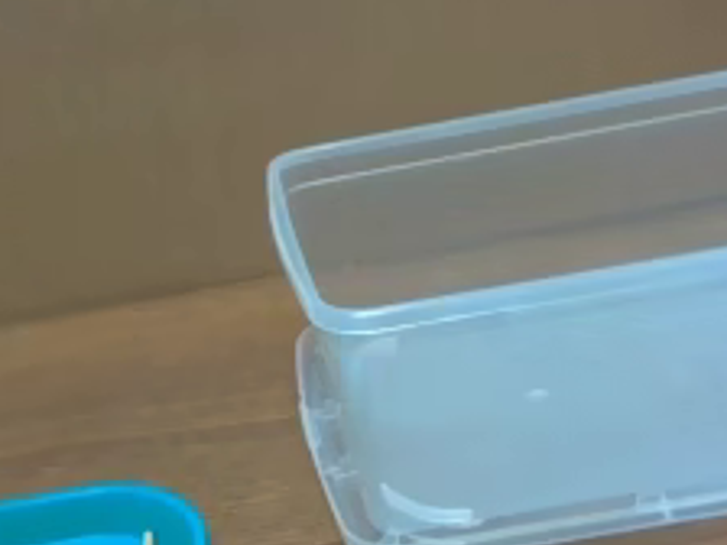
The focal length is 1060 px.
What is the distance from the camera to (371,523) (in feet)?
1.311

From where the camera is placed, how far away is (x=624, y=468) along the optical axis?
15.41 inches

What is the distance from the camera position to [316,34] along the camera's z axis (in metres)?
0.583

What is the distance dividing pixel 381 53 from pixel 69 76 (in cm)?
17.2

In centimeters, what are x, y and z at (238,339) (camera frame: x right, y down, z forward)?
(-6.9, 3.6, 57.1)

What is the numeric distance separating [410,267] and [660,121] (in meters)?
0.133

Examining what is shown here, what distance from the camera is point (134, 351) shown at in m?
0.568

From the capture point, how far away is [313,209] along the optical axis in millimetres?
485

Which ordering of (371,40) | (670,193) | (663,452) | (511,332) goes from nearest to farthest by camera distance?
(511,332) → (663,452) → (670,193) → (371,40)

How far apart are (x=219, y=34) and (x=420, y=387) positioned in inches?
11.48

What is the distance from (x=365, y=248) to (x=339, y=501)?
13.4 cm

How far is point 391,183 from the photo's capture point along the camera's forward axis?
492mm

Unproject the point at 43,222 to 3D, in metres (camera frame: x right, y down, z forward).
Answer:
(-0.188, -0.030, 0.601)

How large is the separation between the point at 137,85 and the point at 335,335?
0.949 feet

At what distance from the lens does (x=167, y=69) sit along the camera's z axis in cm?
57.7

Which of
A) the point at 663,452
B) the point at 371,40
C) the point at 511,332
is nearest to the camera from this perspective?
the point at 511,332

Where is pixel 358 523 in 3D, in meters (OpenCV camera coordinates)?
(-0.003, 0.096, 0.399)

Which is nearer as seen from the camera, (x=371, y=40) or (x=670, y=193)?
(x=670, y=193)

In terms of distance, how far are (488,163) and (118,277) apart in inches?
9.58

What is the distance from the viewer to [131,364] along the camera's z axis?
55.6 cm

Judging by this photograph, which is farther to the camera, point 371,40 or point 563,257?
point 371,40

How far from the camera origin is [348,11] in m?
0.581

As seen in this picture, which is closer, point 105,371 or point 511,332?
point 511,332
